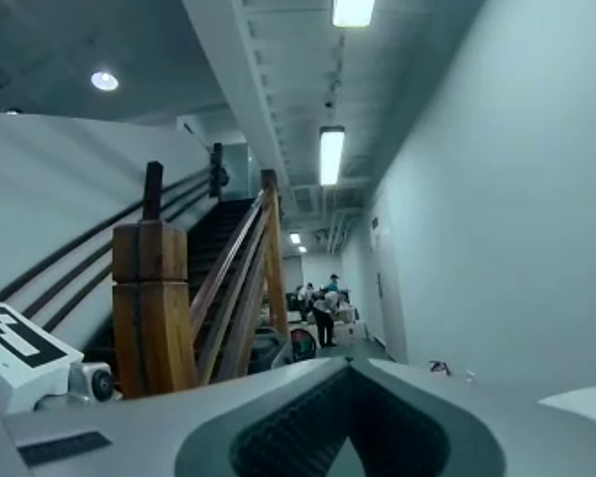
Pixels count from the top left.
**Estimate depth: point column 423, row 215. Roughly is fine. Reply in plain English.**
The image puts point column 423, row 215 at a depth of 1.7 metres.

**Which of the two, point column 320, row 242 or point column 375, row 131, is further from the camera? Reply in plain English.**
Comparing point column 375, row 131 and point column 320, row 242, the more distant object is point column 320, row 242.

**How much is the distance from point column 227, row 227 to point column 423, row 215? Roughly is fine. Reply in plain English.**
Measured point to point, point column 227, row 227 and point column 423, row 215 are 2.6 metres apart.

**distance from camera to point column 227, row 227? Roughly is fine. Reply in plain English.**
From where the picture was taken, point column 227, row 227 is about 3.6 metres away.

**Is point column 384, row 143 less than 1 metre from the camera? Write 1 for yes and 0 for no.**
0

